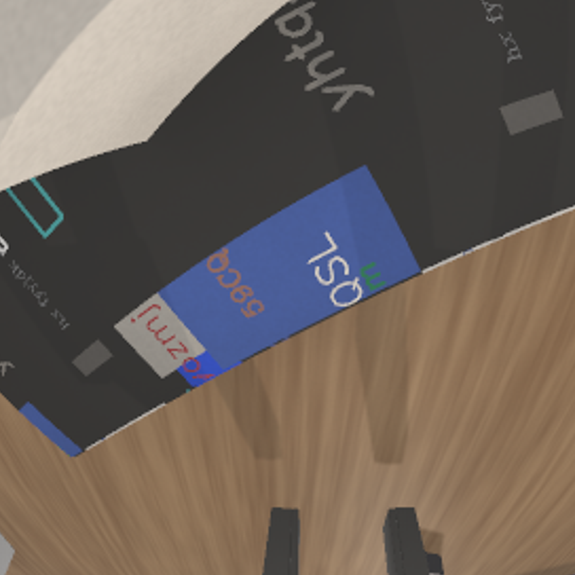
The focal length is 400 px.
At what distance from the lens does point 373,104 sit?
5.0cm

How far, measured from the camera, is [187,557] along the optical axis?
0.472ft

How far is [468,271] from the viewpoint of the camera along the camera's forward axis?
82 mm

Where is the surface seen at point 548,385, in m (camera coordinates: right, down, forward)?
(0.072, 0.023, 0.092)

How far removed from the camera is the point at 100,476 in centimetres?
12.2

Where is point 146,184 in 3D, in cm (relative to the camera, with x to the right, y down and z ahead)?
(-2.1, -1.6, 5.7)

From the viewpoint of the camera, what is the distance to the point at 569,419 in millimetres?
96

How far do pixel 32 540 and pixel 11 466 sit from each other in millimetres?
73

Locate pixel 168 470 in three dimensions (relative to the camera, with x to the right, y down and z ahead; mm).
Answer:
(-40, 57, 117)

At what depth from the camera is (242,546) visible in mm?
136

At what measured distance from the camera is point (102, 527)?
13.9 cm

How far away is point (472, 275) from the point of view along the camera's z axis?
0.08 meters

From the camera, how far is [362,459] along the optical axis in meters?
0.11
